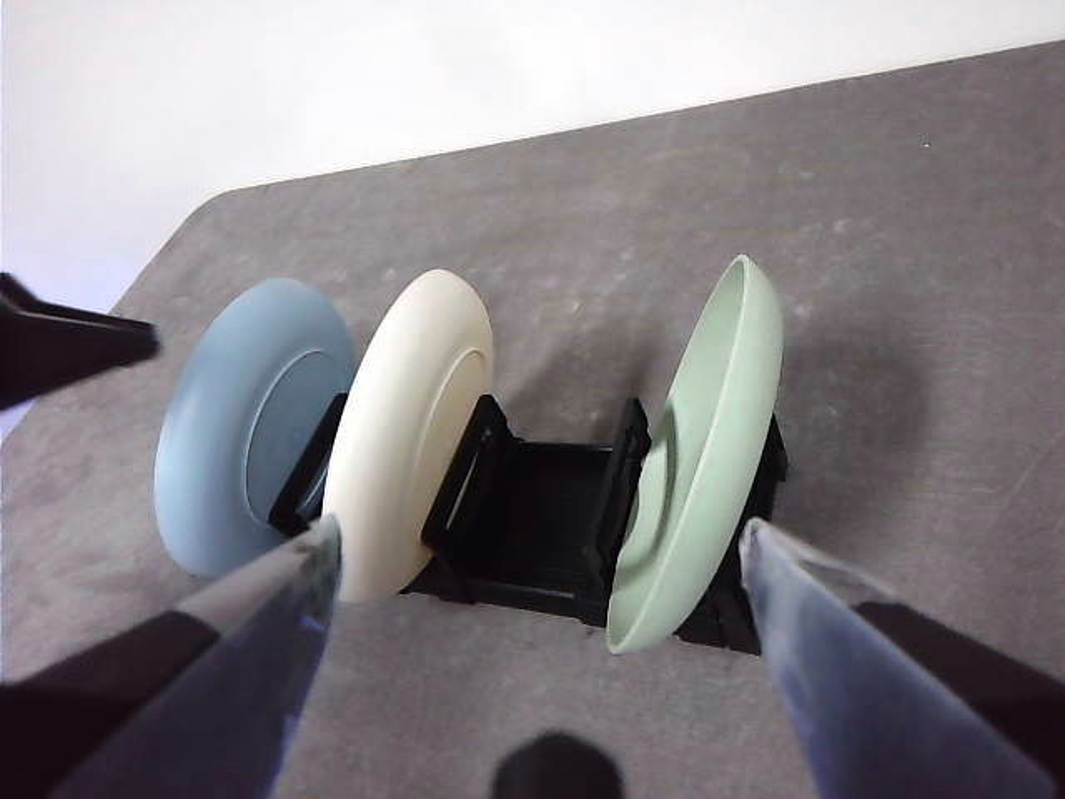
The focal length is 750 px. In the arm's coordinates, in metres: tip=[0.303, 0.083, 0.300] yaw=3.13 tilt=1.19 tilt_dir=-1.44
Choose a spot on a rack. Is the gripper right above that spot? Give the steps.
Rack: at (533, 515)
Spot straight below the gripper: below the picture
Gap right in the picture ≈ -0.100 m
Gap up in the picture ≈ 0.221 m
Picture right, in the arm's axes = (cos(yaw), sin(yaw)) = (cos(3.13), sin(3.13)) = (-1.000, 0.012)
Picture up, in the arm's axes = (-sin(yaw), cos(yaw)) = (-0.012, -1.000)
Move = gap right × picture right + gap up × picture up = -0.100 × (-1.000, 0.012) + 0.221 × (-0.012, -1.000) = (0.097, -0.222) m
Target = tip + move = (0.303, 0.083) + (0.097, -0.222) = (0.400, -0.139) m
Length of the move = √(0.097² + (-0.222)²) = 0.242 m
Lined up (within 0.02 m)? 0.242 ≥ 0.02, so no
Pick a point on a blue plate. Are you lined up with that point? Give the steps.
Blue plate: at (227, 418)
Spot straight below the gripper: below the picture
Gap right in the picture ≈ -0.231 m
Gap up in the picture ≈ 0.215 m
Picture right, in the arm's axes = (cos(yaw), sin(yaw)) = (cos(3.13), sin(3.13)) = (-1.000, 0.012)
Picture up, in the arm's axes = (-sin(yaw), cos(yaw)) = (-0.012, -1.000)
Move = gap right × picture right + gap up × picture up = -0.231 × (-1.000, 0.012) + 0.215 × (-0.012, -1.000) = (0.228, -0.218) m
Target = tip + move = (0.303, 0.083) + (0.228, -0.218) = (0.531, -0.135) m
Length of the move = √(0.228² + (-0.218)²) = 0.315 m
Lined up (within 0.02 m)? 0.315 ≥ 0.02, so no
